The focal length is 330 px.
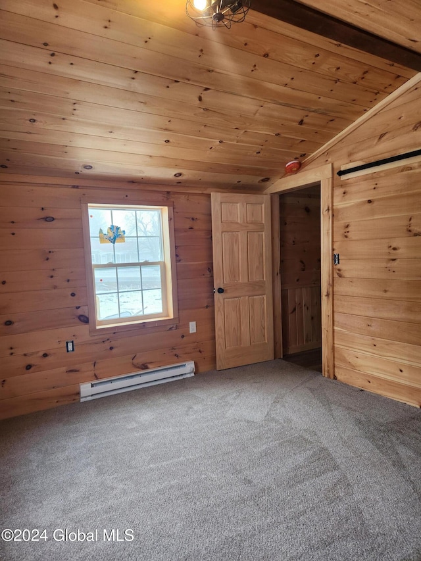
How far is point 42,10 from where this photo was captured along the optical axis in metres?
1.69

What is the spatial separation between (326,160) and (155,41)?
204 cm

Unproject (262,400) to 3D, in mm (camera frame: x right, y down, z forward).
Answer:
(464, 1077, 2979)

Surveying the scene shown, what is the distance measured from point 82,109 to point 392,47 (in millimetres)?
2157

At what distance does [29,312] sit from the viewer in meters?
2.93

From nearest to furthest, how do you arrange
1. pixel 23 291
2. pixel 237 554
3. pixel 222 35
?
pixel 237 554 < pixel 222 35 < pixel 23 291

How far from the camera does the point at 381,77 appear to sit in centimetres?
255

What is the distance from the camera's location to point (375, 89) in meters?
2.67

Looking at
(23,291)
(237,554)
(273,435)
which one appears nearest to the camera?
(237,554)

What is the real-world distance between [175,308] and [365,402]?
6.66 feet

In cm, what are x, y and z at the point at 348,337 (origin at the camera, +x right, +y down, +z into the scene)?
(135, 56, 323)

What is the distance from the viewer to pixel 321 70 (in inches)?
94.5

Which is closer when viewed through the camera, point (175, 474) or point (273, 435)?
point (175, 474)

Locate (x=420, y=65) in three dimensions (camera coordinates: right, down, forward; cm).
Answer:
(154, -158, 243)

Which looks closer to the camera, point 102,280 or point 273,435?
point 273,435

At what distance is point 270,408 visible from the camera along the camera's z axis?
110 inches

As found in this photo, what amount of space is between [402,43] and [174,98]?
5.24 feet

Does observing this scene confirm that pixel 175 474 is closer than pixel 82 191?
Yes

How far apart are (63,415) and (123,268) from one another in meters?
1.46

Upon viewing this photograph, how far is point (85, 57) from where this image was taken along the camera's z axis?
195 cm

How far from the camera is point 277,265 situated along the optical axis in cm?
416

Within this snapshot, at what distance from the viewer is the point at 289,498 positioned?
5.73ft

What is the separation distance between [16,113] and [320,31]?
80.7 inches
